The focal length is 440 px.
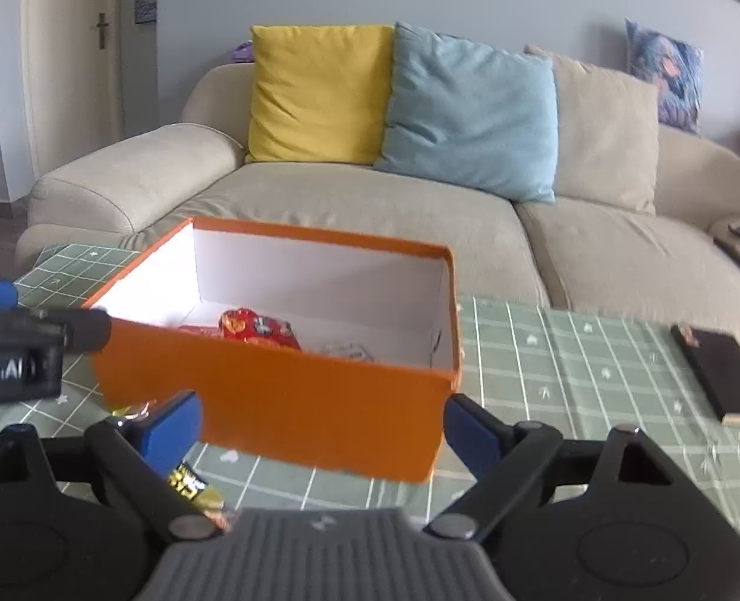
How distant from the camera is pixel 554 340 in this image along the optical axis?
1.736 feet

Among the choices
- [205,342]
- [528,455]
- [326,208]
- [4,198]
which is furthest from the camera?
[4,198]

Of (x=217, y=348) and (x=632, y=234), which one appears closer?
(x=217, y=348)

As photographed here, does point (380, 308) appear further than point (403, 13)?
No

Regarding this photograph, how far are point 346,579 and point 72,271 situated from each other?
0.69m

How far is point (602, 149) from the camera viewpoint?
1.01m

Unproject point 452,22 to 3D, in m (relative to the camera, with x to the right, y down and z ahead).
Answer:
(0.284, -0.877, 1.205)

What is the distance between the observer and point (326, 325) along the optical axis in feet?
1.67

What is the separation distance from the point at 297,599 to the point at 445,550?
20 mm

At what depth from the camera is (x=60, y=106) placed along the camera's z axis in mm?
1906

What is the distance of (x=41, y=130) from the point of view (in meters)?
1.80

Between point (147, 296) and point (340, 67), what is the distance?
2.894 feet

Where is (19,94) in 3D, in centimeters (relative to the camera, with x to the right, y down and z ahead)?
(-172.8, -105.0, 153.9)

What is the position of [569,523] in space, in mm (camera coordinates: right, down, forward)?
(31, 33, 56)

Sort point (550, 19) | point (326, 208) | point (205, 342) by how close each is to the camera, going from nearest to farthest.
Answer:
1. point (205, 342)
2. point (326, 208)
3. point (550, 19)

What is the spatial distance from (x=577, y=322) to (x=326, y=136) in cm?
79.1

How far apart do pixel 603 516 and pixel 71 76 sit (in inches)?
114.14

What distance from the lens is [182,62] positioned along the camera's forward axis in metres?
1.35

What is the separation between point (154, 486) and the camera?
0.208ft

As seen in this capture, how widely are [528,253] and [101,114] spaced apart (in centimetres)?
277.2

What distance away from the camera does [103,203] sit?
2.388 feet

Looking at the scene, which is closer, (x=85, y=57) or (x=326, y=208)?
(x=326, y=208)

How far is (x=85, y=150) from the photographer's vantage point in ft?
7.37
